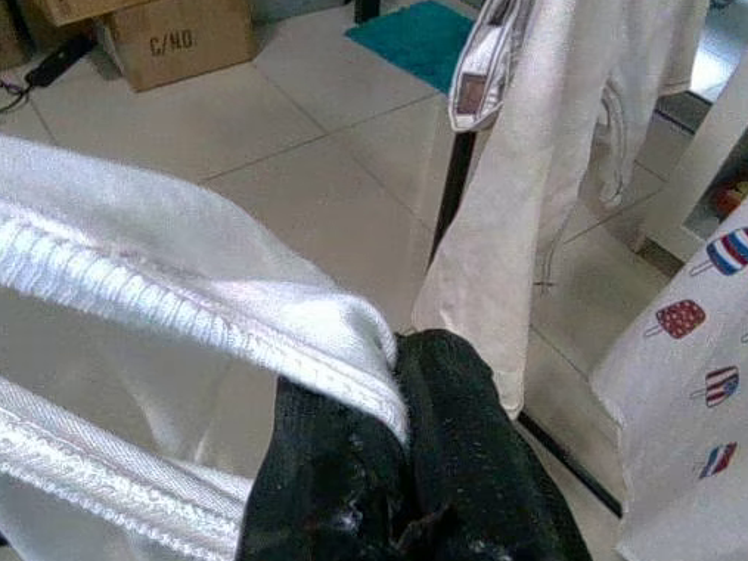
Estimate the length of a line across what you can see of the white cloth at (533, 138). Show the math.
True span: about 18.8 cm
Opposite edges: (452, 96), (624, 185)
Span in pixels = sqrt((624 - 452)^2 + (185 - 96)^2) = 194 px
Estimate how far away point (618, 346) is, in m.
0.675
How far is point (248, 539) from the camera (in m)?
0.061
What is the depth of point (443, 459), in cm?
6.3
